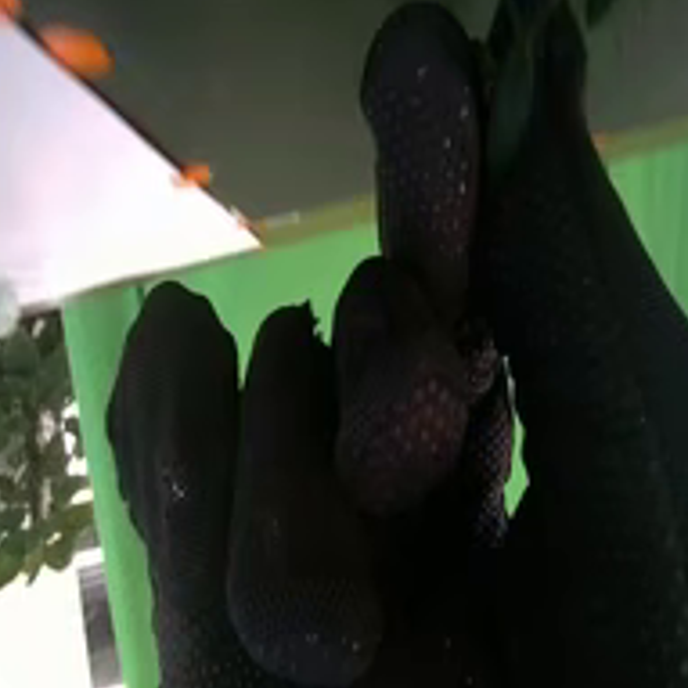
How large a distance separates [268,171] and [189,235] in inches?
4.45

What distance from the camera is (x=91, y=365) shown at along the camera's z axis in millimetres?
1230

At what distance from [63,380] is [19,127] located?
9.603ft

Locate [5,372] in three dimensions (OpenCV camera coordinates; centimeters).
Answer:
(-200.2, 9.6, 245.4)

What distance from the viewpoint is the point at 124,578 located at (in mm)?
1310

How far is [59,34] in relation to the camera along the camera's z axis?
0.089m

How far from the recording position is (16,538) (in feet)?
8.319

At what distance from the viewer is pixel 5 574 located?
8.161 ft

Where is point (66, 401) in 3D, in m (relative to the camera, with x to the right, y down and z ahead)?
(-1.712, 0.201, 2.551)

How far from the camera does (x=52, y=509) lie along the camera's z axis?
2644mm

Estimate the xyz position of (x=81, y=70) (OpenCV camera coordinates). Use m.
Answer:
(-0.065, -0.038, 0.101)

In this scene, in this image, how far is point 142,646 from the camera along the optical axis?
1330 millimetres

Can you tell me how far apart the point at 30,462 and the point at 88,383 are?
1.817m

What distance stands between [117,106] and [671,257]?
55.52 inches

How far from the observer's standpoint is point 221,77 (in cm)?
11.8

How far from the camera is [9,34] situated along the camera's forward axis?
8.6 centimetres

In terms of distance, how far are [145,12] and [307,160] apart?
4.54 inches
